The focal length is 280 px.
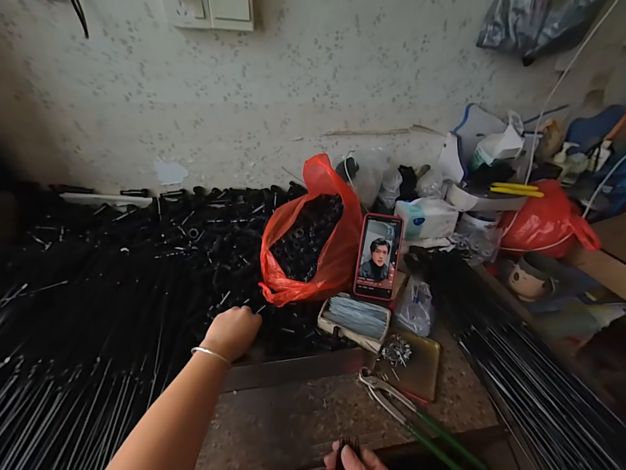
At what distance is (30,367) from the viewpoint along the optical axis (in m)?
0.371

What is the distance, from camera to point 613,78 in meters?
0.850

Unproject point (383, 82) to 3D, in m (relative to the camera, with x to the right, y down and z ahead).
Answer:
(0.185, -0.403, 0.732)

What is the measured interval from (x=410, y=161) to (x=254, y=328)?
2.343 ft

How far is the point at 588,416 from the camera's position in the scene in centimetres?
41.3

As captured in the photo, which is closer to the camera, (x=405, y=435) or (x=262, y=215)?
(x=405, y=435)

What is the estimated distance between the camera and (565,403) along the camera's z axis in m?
0.424

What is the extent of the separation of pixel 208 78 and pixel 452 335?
0.777 meters

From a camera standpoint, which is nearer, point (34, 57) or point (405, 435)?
point (405, 435)

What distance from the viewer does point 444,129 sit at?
0.837m

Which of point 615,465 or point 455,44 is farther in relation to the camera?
point 455,44

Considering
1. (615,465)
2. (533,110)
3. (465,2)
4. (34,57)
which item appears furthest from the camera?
(533,110)

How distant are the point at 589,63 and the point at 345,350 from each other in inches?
43.86

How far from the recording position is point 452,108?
2.662ft

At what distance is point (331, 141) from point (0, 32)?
28.32 inches

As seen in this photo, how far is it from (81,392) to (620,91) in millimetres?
1528

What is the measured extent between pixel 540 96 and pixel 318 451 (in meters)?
1.082

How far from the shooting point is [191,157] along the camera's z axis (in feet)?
2.481

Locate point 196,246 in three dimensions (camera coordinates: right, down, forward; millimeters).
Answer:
(-267, 27, 637)

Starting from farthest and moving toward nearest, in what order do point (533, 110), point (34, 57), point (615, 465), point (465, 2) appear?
1. point (533, 110)
2. point (465, 2)
3. point (34, 57)
4. point (615, 465)

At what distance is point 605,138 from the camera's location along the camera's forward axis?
3.116 ft

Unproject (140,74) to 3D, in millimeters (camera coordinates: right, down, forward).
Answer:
(-386, -361, 621)

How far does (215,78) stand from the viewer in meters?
0.655
